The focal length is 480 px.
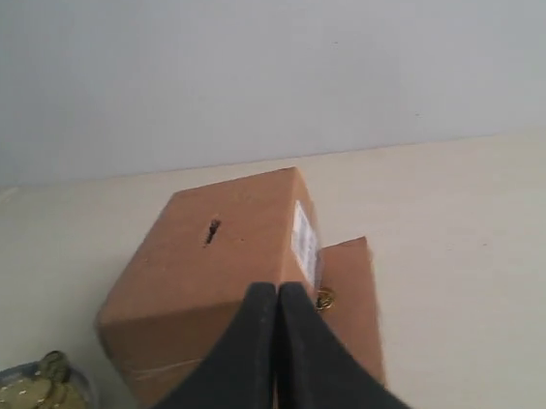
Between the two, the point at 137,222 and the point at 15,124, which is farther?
the point at 15,124

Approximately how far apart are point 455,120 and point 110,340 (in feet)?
1.618

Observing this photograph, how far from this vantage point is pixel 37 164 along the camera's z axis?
915mm

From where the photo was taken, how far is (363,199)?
572 mm

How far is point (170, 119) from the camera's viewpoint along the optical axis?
756mm

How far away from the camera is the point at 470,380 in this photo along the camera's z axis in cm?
33.0

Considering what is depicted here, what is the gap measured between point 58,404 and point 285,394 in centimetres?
38.9

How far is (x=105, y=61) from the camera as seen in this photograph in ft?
2.388

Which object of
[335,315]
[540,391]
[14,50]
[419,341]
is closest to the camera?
[540,391]

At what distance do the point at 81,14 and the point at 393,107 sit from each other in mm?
467

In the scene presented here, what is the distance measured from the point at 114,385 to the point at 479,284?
1.052 ft

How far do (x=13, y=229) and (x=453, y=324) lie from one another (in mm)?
703

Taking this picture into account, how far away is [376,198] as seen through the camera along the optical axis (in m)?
0.566

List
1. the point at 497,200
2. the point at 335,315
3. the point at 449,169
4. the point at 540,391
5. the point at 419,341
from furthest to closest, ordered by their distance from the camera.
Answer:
the point at 449,169
the point at 497,200
the point at 335,315
the point at 419,341
the point at 540,391

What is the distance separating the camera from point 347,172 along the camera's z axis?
642 mm

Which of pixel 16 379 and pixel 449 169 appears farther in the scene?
pixel 449 169

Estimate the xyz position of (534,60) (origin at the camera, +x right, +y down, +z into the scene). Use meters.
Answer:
(0.300, -0.165, 0.544)

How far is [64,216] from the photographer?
0.783 metres

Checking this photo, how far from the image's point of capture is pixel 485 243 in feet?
1.456

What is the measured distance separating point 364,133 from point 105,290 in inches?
15.53

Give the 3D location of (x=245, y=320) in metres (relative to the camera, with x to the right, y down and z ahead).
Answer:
(-0.005, 0.023, 0.095)

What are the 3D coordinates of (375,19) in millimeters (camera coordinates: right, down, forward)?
(123, -224, 571)

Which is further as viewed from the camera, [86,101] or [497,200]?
[86,101]
